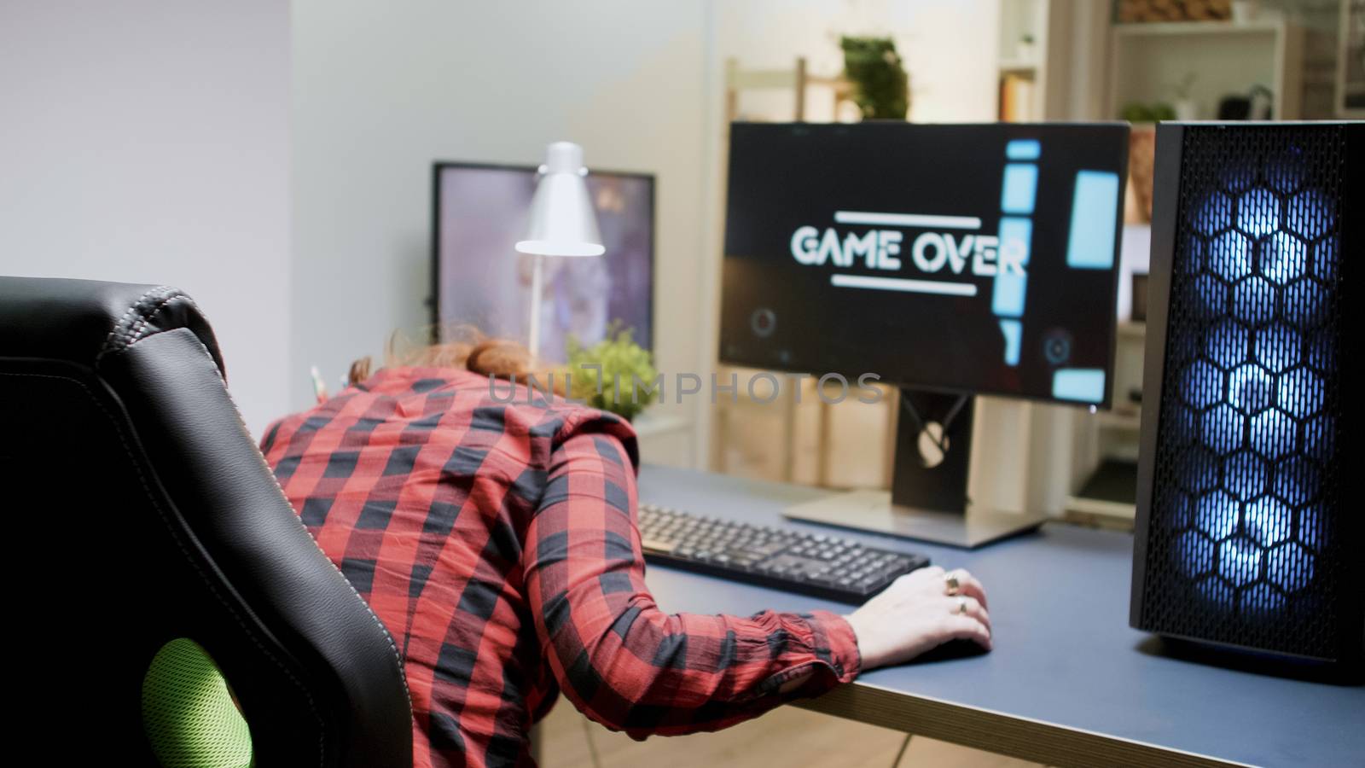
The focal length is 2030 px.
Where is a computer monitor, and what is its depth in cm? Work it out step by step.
Position in the image: (928, 274)
Edge pixels: (728, 236), (1112, 311)
Size in the image = √((1112 − 728)² + (311 − 236)²) = 391 px
Real size ≈ 51.2 cm
Distance from the camera = focal length × real size ÷ size in the image = 2030 × 51.2 ÷ 391 = 265.8 cm
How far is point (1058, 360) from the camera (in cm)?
257.4
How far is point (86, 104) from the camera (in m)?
2.45
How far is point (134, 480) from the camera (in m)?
1.58
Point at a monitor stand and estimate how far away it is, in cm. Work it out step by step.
Position in the image: (925, 483)
Edge pixels: (785, 515), (966, 472)
Size in the image = √((966 − 785)² + (515 − 472)²) = 186 px
Real size ≈ 24.4 cm
Distance from the camera = focal length × real size ÷ size in the image = 2030 × 24.4 ÷ 186 = 266.3 cm
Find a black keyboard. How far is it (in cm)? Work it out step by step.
Position in the image: (771, 554)
Edge pixels: (641, 532), (921, 567)
Size in the image = √((921 − 641)² + (567 − 532)²) = 282 px
Real size ≈ 33.1 cm
Distance from the camera = focal length × real size ÷ size in the image = 2030 × 33.1 ÷ 282 = 238.3 cm
